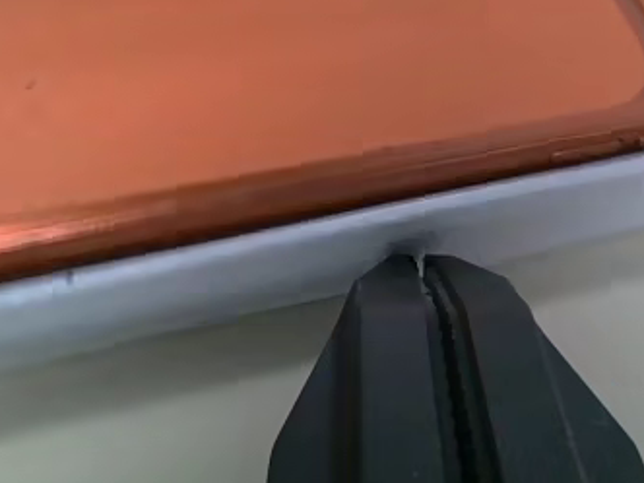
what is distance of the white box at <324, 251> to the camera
approx. 0.089m

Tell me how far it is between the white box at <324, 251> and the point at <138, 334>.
approx. 0.026m

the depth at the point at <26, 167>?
approx. 0.086m

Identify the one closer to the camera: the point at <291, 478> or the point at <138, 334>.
the point at <291, 478>

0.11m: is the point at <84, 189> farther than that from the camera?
no

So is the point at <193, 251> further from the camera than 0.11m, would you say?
no

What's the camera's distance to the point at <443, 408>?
approx. 0.066m

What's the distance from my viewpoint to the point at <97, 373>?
approx. 0.096m

